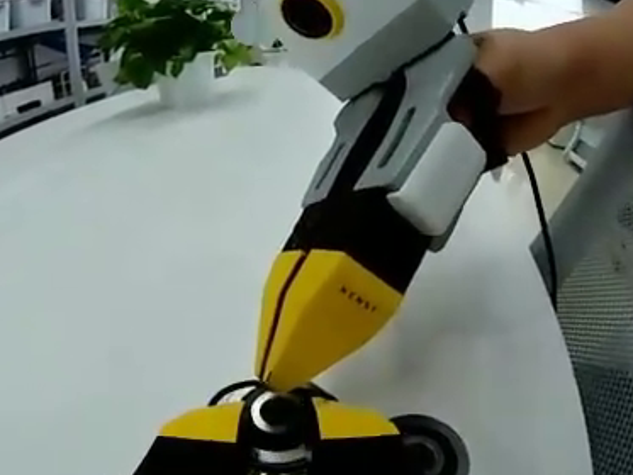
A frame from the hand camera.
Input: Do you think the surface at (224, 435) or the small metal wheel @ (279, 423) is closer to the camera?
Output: The surface at (224, 435).
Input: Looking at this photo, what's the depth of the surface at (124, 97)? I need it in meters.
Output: ~1.042 m.
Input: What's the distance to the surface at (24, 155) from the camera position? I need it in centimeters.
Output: ~51.5 cm.
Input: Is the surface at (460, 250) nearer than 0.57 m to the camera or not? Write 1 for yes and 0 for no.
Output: 1
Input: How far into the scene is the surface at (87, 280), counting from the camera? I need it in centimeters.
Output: ~20.9 cm.
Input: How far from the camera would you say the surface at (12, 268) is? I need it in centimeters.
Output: ~21.3 cm.
